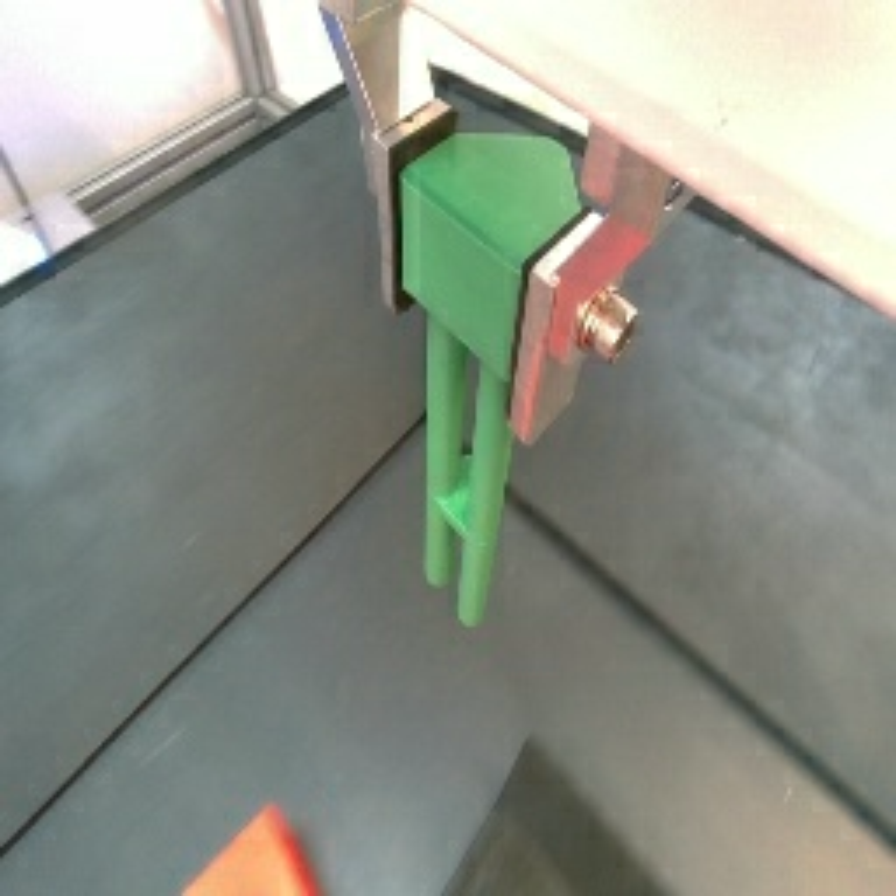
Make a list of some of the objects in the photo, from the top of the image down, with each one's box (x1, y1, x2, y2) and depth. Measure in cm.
dark grey block: [0, 105, 420, 844], 38.7 cm
dark grey block: [514, 217, 896, 830], 36.3 cm
dark grey block: [0, 438, 896, 896], 37.8 cm

